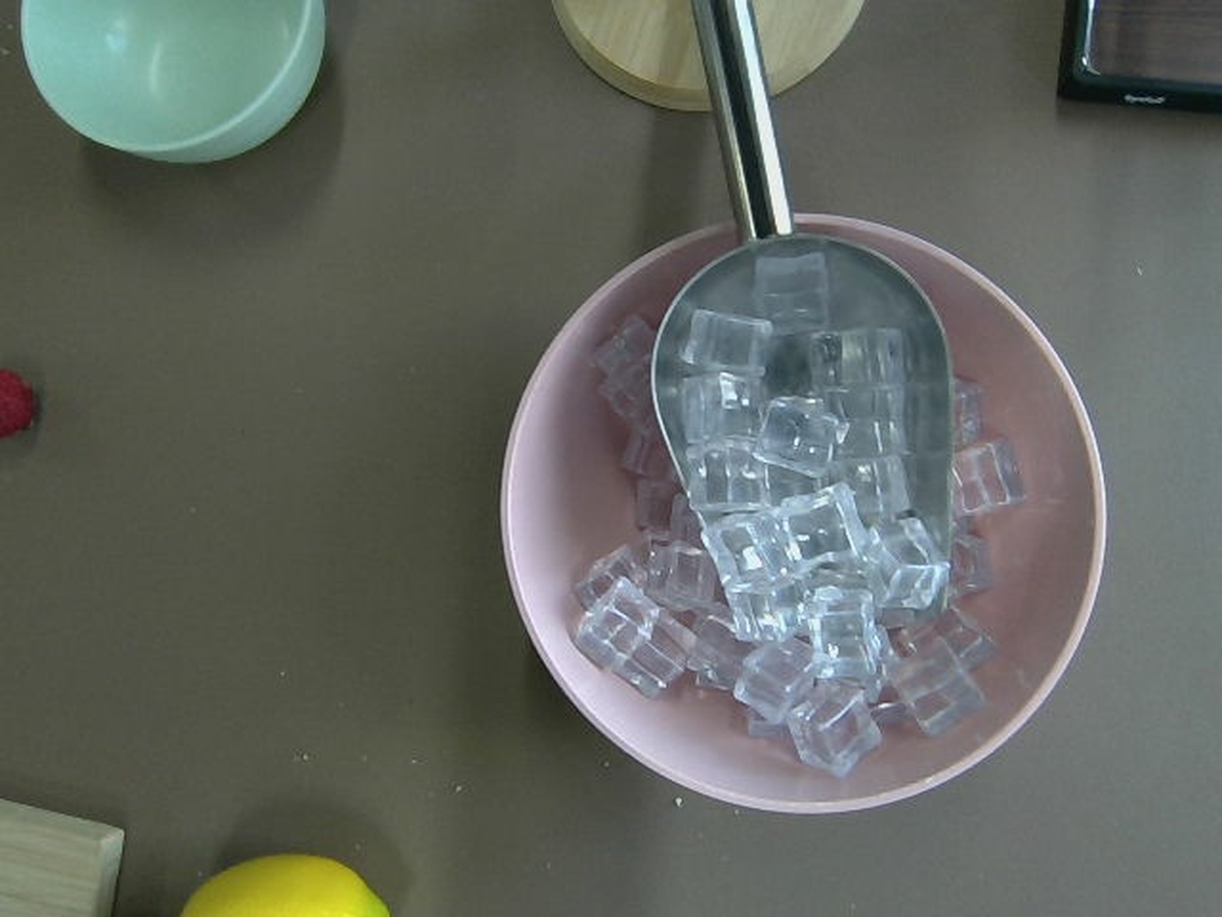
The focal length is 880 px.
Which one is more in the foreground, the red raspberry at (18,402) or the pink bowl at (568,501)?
The pink bowl.
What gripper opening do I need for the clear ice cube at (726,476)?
2.6 centimetres.
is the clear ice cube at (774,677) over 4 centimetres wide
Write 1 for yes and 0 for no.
0
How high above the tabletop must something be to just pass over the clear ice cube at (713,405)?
8.8 centimetres.
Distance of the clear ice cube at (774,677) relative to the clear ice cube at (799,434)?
8.5 centimetres.
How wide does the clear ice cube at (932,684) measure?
2.4 centimetres.
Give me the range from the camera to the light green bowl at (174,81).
43.0 centimetres.
